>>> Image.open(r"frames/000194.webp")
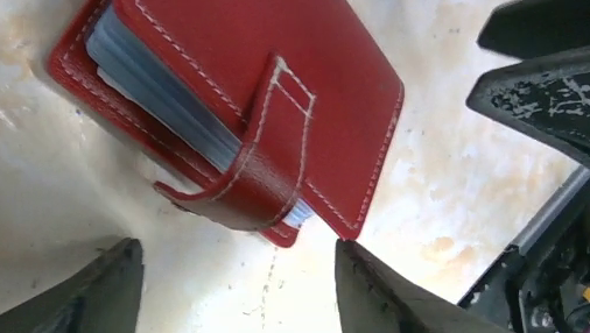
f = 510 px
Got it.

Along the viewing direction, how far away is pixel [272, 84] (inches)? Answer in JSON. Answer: {"value_in": 5}
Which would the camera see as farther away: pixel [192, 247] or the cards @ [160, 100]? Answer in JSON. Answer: {"value": "pixel [192, 247]"}
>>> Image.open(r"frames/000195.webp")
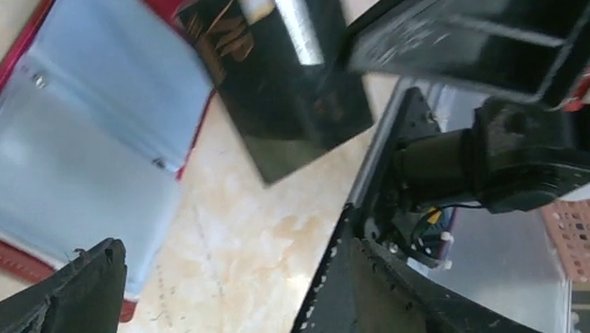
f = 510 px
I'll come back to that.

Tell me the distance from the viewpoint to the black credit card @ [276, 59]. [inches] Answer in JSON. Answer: {"value_in": 7}
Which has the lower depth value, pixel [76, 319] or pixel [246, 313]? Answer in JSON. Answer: {"value": "pixel [76, 319]"}
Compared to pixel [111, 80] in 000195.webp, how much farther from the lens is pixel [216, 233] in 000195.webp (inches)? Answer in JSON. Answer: {"value_in": 2}
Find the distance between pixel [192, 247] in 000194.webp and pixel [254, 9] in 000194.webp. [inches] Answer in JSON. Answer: {"value_in": 3}
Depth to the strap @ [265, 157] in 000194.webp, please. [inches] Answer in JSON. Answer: {"value_in": 5}
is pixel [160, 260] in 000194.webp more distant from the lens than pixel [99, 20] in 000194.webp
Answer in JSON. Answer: {"value": true}
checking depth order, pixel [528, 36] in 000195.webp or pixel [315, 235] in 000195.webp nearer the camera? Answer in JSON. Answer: {"value": "pixel [528, 36] in 000195.webp"}
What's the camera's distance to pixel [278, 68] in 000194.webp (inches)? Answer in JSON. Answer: {"value_in": 5}
